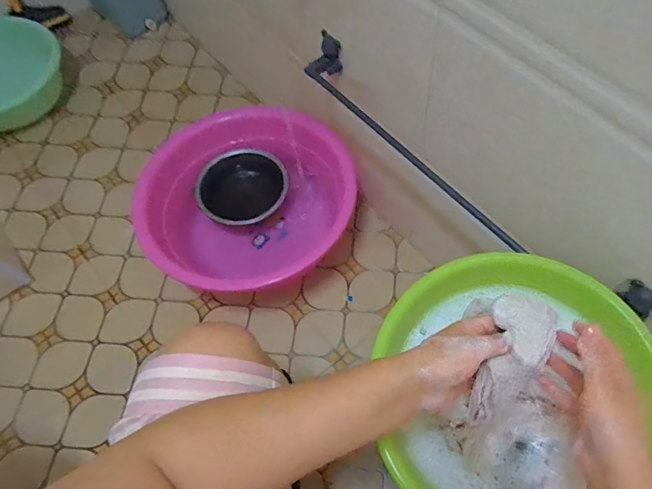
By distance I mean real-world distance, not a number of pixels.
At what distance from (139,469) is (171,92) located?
1163mm

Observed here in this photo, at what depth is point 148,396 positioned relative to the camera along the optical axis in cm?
42.0

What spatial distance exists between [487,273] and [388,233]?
1.595 feet

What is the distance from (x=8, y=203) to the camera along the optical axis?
117.2 centimetres

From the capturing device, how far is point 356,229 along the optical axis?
1.021 meters

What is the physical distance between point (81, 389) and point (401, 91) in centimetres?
85.5

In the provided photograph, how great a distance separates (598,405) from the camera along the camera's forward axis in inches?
12.51

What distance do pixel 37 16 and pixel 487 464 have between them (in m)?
1.608

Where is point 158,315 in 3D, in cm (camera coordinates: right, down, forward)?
(-36.5, 16.1, 99.3)

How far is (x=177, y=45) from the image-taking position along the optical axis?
4.494 feet

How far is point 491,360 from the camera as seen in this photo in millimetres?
378

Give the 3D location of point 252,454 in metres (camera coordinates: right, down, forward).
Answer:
(-0.060, 0.173, 0.349)

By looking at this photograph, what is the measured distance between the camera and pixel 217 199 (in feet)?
3.433

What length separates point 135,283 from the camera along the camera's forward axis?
103.6 cm

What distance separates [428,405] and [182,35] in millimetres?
1349

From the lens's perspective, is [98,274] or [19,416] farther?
[98,274]

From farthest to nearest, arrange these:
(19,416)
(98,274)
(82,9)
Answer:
(82,9), (98,274), (19,416)

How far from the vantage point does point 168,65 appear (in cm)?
131.6

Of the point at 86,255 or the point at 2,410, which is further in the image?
the point at 86,255

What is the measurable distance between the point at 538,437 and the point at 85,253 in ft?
3.409

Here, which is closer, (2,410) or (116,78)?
(2,410)

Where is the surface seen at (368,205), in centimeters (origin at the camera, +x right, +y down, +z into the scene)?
(10.6, -9.1, 103.8)

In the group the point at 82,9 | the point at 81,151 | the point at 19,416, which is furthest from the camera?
the point at 82,9
